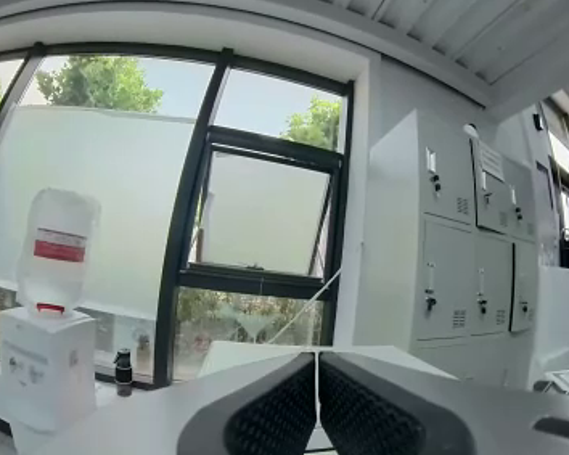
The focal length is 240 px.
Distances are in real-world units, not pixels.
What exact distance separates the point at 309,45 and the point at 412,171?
1.237 m

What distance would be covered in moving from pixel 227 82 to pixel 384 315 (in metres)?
1.781

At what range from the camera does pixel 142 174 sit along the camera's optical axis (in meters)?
1.392

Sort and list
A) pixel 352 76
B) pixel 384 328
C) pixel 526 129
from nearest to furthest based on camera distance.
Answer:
1. pixel 384 328
2. pixel 352 76
3. pixel 526 129

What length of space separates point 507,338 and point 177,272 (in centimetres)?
168.6

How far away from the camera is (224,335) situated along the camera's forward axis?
4.503ft

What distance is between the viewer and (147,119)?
1.455 meters

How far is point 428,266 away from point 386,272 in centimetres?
19.6

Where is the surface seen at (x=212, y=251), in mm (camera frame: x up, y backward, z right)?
(-157, -1589, -474)

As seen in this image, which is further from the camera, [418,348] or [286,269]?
[286,269]

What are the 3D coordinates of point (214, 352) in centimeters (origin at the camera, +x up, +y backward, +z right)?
(-22.5, -40.7, -13.1)

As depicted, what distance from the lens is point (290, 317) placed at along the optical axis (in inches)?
57.03

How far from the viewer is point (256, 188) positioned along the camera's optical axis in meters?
1.604

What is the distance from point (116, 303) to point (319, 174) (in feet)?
4.942

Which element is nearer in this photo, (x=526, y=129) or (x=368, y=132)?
(x=368, y=132)

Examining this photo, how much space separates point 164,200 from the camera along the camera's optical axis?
1.387 m

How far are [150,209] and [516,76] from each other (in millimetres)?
2997

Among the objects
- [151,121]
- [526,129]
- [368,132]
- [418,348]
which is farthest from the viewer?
[526,129]

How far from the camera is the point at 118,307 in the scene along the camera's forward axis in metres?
1.246

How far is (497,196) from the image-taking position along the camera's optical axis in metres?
0.875

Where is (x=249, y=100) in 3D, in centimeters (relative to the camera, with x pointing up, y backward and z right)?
(90.0, -163.1, -25.8)

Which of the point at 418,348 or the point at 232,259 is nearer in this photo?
the point at 418,348

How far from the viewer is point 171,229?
1284 millimetres
